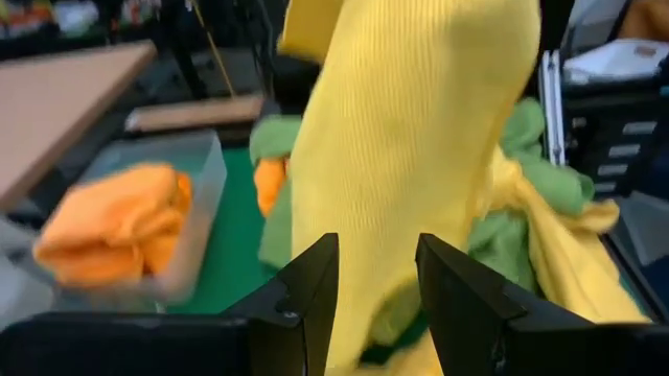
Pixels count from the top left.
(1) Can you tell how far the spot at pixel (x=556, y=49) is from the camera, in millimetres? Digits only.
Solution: 449
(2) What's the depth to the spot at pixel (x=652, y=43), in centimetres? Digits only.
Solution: 89.4
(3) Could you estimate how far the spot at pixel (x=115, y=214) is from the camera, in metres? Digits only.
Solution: 0.359
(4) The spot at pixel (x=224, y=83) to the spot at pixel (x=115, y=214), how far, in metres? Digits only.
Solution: 2.282
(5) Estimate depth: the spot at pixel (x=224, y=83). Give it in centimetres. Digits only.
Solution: 241.7
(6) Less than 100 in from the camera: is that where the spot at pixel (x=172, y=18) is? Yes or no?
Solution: Yes.
